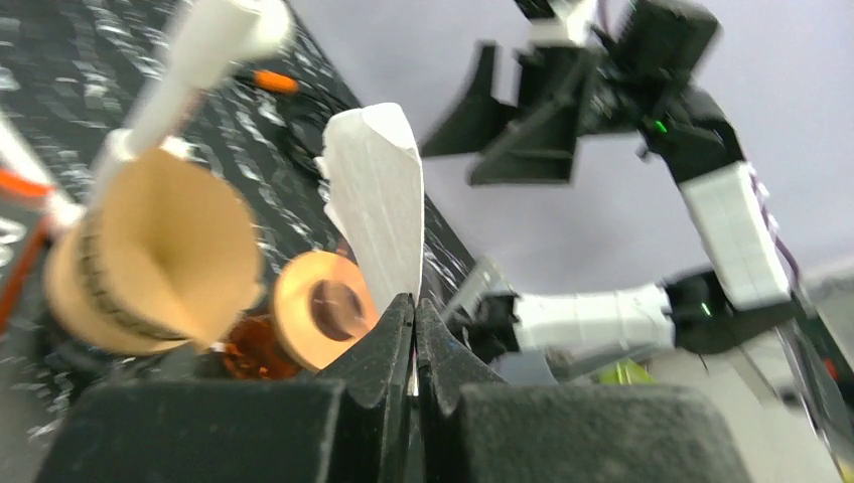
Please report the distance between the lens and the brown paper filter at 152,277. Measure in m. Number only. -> 0.292
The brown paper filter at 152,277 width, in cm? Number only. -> 10.2
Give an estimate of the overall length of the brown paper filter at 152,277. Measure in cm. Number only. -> 14.7
